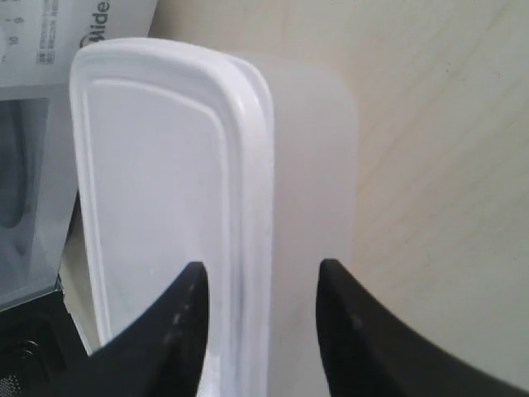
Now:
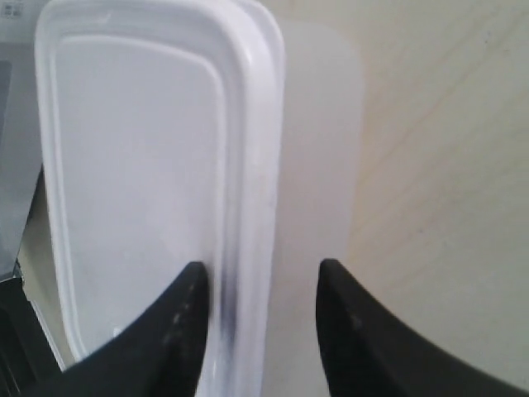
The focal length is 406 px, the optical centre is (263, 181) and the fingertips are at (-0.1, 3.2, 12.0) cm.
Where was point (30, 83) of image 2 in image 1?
[65, 117]
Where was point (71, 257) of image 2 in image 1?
[104, 272]
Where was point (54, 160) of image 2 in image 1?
[88, 184]
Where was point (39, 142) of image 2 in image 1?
[75, 169]
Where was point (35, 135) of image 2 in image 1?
[72, 162]
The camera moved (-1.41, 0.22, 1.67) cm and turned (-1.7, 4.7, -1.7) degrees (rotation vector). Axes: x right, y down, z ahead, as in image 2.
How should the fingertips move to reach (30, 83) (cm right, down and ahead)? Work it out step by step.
Match in image 1: (65, 117)
Lens distortion: small, but there's too little parallax to triangulate reliably
Estimated depth ≈ 24.2 cm
Right of the camera ≈ -13.7 cm
Down from the camera ≈ -5.7 cm
Offset = (right, down, depth) − fingertips = (-13.7, -5.7, 24.2) − (-0.1, 3.2, 12.0) = (-13.6, -8.9, 12.2) cm
Would closing now pinch that exact spot? no
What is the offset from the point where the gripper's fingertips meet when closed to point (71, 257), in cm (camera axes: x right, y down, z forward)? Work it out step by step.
Match in image 1: (104, 272)
Lens distortion: small, but there's too little parallax to triangulate reliably
Estimated depth ≈ 19.5 cm
Right of the camera = (x − centre x) × depth / focal length = (71 − 263) × 19.5 / 406 = -9.2 cm
Down from the camera = (y − centre y) × depth / focal length = (257 − 181) × 19.5 / 406 = 3.7 cm
Offset = (right, down, depth) − fingertips = (-9.2, 3.7, 19.5) − (-0.1, 3.2, 12.0) = (-9.1, 0.5, 7.5) cm
Would closing now pinch that exact spot? no
